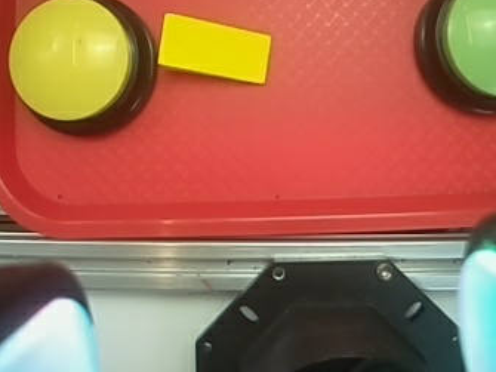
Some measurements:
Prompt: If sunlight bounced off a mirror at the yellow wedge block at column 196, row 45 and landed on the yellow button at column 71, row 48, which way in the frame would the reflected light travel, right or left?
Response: left

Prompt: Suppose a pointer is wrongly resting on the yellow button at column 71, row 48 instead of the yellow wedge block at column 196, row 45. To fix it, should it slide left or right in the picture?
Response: right

